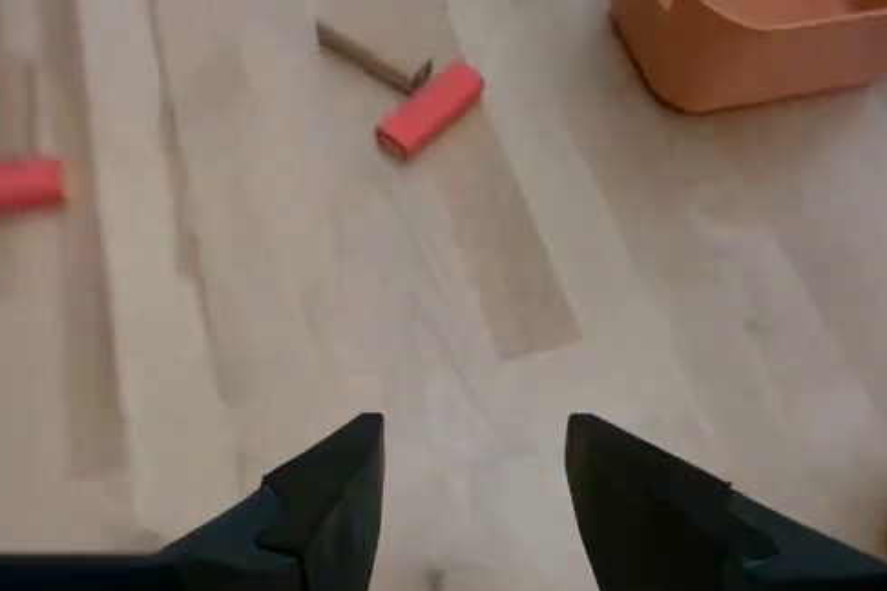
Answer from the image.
Moving the orange bin @ 727,53 horizontally to reach the red block @ 444,99: right or left?
Answer: Left.
Is the red block @ 444,99 broader than 0.06 m? (Y/N)
Answer: N.
